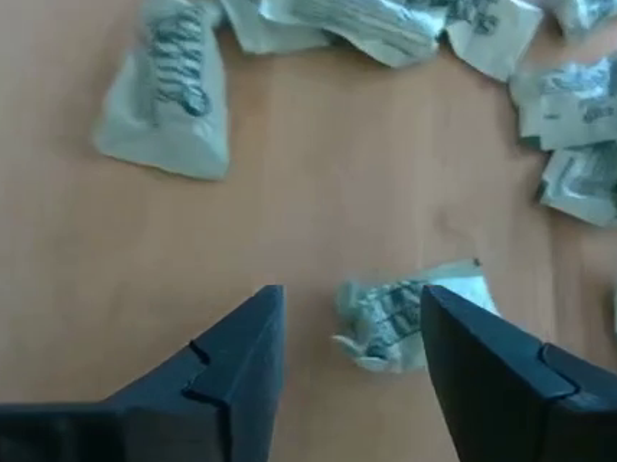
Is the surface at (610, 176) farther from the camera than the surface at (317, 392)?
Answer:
yes
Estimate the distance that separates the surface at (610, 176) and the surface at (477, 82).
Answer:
Best guess: 4.9 cm.
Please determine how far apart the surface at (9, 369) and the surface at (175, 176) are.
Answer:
Straight line: 5.7 cm.
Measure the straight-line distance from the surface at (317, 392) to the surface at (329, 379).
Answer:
Straight line: 0.4 cm.
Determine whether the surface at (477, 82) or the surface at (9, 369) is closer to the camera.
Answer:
I'd say the surface at (9, 369).
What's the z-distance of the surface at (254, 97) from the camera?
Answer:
Maybe 13.1 cm.
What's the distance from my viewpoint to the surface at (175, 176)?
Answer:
Approximately 12.2 cm.
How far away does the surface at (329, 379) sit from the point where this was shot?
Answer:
Approximately 11.7 cm.
